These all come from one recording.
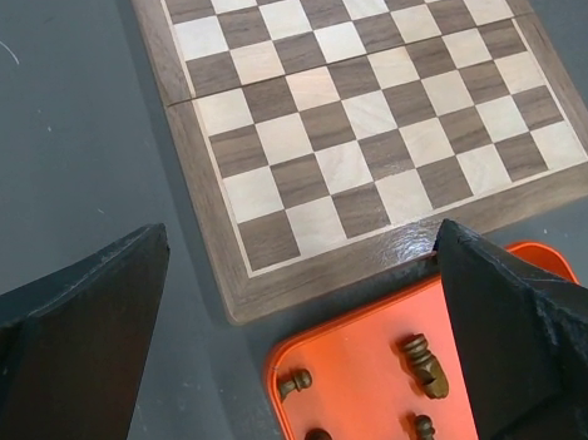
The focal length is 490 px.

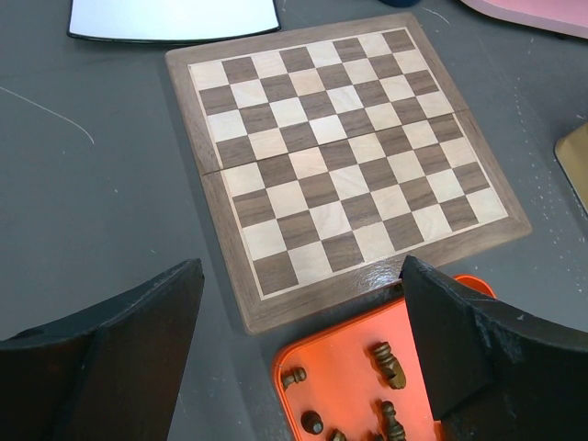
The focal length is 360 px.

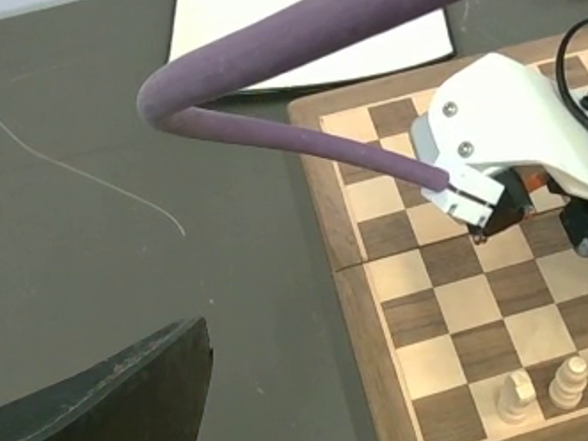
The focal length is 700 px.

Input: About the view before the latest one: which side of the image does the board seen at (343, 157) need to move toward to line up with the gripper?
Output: left
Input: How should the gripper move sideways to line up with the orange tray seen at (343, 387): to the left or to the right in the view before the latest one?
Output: right
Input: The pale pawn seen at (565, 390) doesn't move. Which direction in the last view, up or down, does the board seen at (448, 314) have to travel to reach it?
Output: down
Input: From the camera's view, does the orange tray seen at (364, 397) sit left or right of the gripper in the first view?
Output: right
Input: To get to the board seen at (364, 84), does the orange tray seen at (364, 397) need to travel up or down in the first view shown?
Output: up
